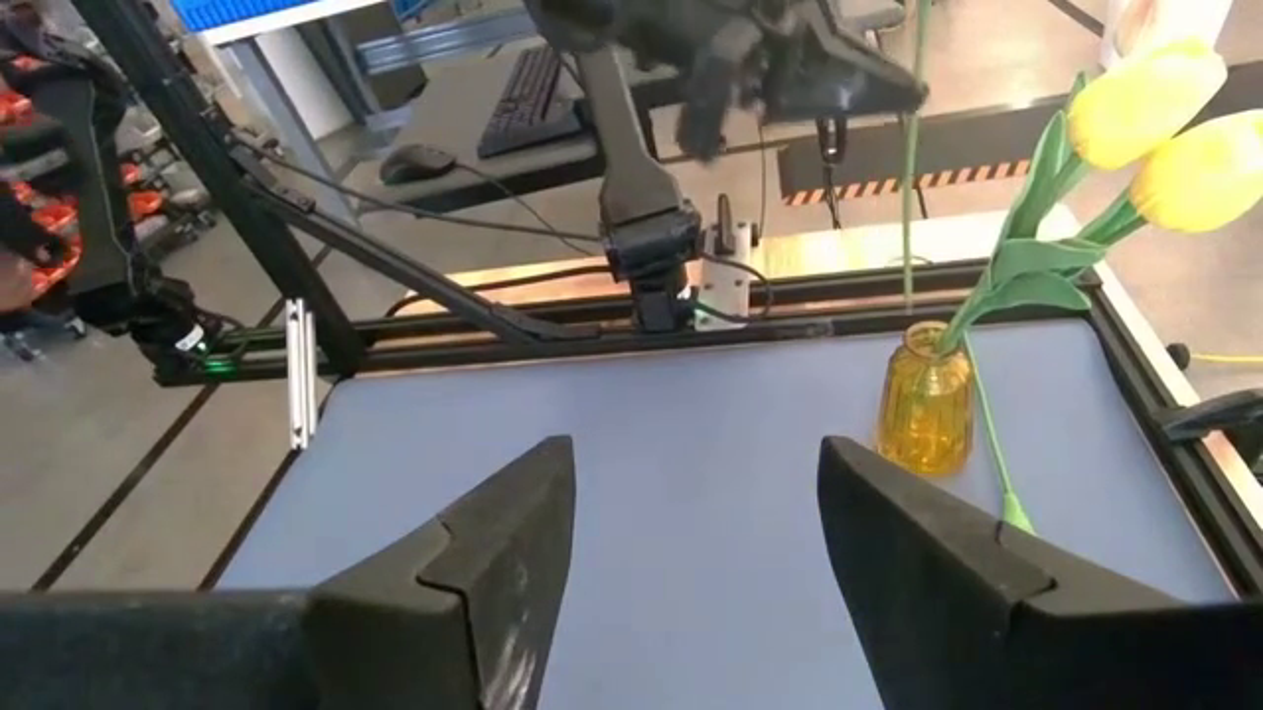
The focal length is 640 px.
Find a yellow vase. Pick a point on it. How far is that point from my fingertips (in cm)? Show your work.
Where the fingertips would meet: at (704, 469), depth ≈ 10.9 cm
Yellow vase: at (928, 395), depth ≈ 42.2 cm
Forward = object depth - fingertip depth = 42.2 - 10.9 = 31.3 cm
Right of the fingertips ≈ 17.9 cm
Down from the fingertips ≈ 0.5 cm
Straight-line distance = sqrt(forward^2 + right^2 + down^2) = sqrt(31.3^2 + 17.9^2 + 0.5^2) = 36.1 cm
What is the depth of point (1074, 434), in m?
0.46
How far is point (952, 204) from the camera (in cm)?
217.1
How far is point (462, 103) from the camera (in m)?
1.10
